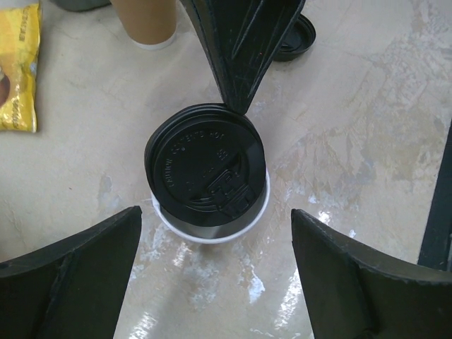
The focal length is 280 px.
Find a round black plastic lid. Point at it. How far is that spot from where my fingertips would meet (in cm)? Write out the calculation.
Where the fingertips would meet: pixel (215, 217), depth ≈ 14.8 cm
Round black plastic lid: pixel (205, 159), depth ≈ 19.1 cm
Ahead = object depth − fingertip depth = 19.1 − 14.8 = 4.3 cm
Right of the fingertips ≈ -0.9 cm
Down from the fingertips ≈ -3.3 cm
Total distance = √(ahead² + right² + down²) = √(4.3² + (-0.9)² + (-3.3)²) = 5.5 cm
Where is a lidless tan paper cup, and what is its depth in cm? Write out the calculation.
Position in the image: (150, 21)
Edges: (123, 25), (176, 25)
Size in pixels = 176 − 123 = 53 px
Physical size ≈ 6.4 cm
Distance = focal length × physical size / size in pixels = 280 × 6.4 / 53 = 33.8 cm
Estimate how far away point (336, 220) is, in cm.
29.5
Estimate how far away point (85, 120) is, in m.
0.322
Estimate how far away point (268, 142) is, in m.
0.324
